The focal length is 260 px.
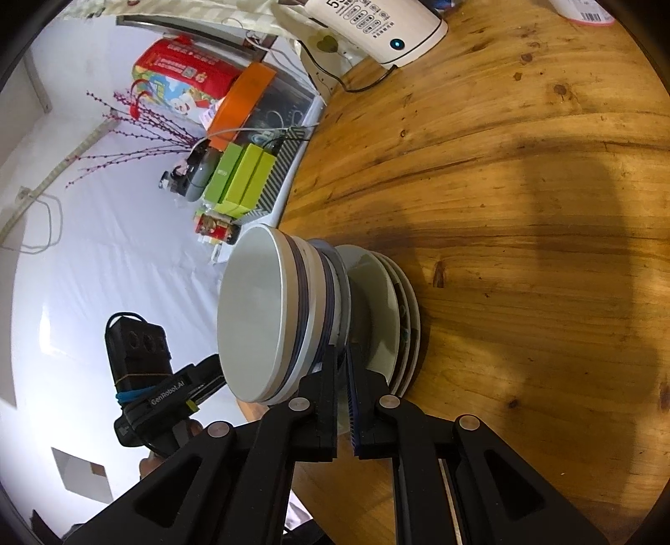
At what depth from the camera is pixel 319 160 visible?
0.395 metres

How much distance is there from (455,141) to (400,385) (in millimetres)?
195

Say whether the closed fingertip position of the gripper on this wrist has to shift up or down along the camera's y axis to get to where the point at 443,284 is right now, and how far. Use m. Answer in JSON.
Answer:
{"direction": "up", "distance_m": 0.036}

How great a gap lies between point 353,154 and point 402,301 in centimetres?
24.0

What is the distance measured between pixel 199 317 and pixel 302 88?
1.037 meters

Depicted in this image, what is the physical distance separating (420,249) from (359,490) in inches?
7.76

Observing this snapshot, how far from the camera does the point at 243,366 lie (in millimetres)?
171

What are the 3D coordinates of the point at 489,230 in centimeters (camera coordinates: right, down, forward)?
(9.8, -3.4, 14.0)

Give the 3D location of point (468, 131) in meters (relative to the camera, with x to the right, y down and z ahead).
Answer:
(0.112, -0.128, 0.166)

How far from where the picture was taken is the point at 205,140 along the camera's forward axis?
543 mm

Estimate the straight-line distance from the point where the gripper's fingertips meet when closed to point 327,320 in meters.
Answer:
0.019

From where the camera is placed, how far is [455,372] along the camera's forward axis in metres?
0.135

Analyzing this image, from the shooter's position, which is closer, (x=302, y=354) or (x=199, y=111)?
(x=302, y=354)

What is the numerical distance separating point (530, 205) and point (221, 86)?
707 millimetres

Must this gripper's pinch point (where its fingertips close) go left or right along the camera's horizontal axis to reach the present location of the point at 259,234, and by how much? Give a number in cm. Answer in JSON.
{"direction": "left", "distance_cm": 4.9}

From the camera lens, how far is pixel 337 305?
13.4 cm

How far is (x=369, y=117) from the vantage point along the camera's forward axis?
0.302m

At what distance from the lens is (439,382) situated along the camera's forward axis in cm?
14.2

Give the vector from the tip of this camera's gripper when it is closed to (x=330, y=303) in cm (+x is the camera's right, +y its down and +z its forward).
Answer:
(-0.3, -2.7, 0.3)

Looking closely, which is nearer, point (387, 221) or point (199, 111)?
point (387, 221)

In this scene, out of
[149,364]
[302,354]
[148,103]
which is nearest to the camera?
[302,354]

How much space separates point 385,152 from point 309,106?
0.516 meters

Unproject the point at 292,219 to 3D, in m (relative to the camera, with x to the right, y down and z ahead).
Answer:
(-0.069, -0.106, 0.408)

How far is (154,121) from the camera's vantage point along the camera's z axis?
0.649 metres

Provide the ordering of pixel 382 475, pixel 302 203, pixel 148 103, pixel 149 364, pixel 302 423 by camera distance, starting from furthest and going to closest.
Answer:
pixel 148 103
pixel 302 203
pixel 149 364
pixel 382 475
pixel 302 423

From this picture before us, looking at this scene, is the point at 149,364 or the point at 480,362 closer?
the point at 480,362

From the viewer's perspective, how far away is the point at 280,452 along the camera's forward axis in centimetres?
5.6
